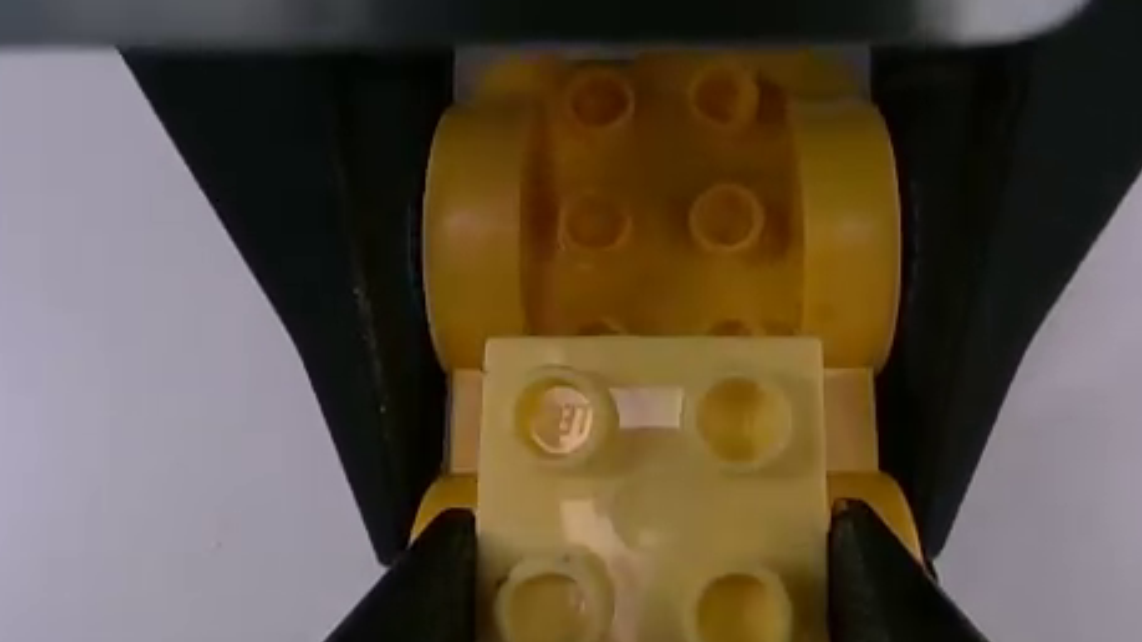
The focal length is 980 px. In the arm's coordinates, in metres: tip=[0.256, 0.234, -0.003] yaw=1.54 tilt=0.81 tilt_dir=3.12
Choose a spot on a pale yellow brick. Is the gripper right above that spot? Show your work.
Pale yellow brick: at (653, 590)
Spot straight below the gripper: (649, 563)
Offset right in the image ≈ 0.000 m
Offset up in the image ≈ -0.003 m
Image right, in the arm's axes = (cos(yaw), sin(yaw)) = (cos(1.54), sin(1.54)) = (0.031, 1.000)
Image up, in the arm's axes = (-sin(yaw), cos(yaw)) = (-1.000, 0.031)
Move = offset right · image right + offset up · image up = 0.000 · (0.031, 1.000) + (-0.003) · (-1.000, 0.031) = (0.003, 0.000) m
Goal = tip + move = (0.256, 0.234) + (0.003, 0.000) = (0.259, 0.234) m
Length of the move = √(0.003² + 0.000²) = 0.003 m
Lined up (within 0.02 m)? 0.003 < 0.02, so yes
